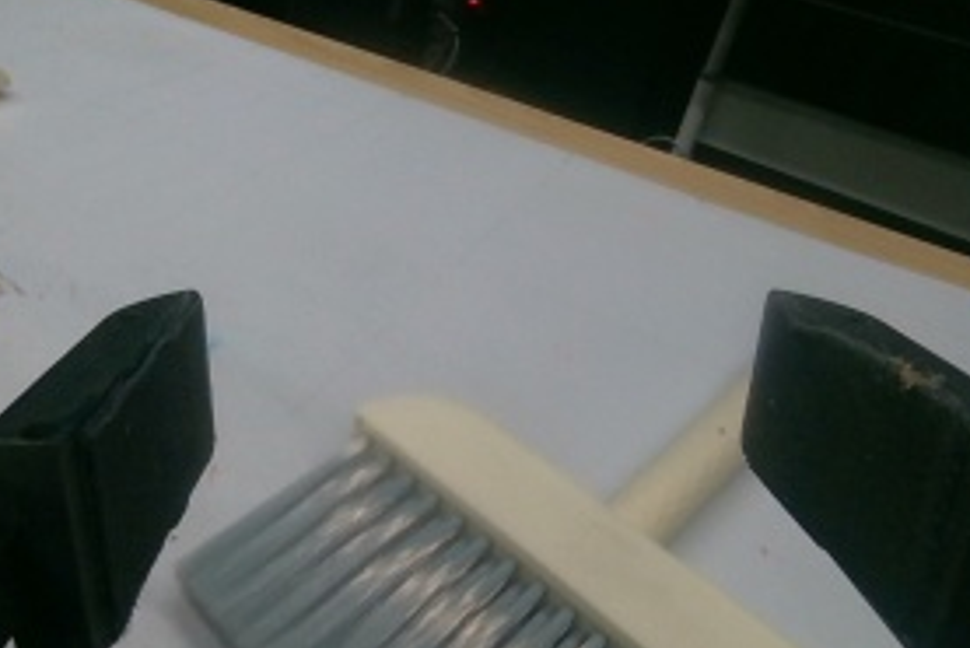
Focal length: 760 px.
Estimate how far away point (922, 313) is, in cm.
36.9
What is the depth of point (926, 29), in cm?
135.8
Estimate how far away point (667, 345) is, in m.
0.321
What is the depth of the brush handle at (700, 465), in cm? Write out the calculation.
True size ≈ 2.1 cm
Opposite edges: (676, 442), (721, 486)
Size in the image = sqrt((721 - 676)^2 + (486 - 442)^2) = 63 px
Depth = focal length * true size / size in the image = 760 * 2.1 / 63 = 25.3 cm
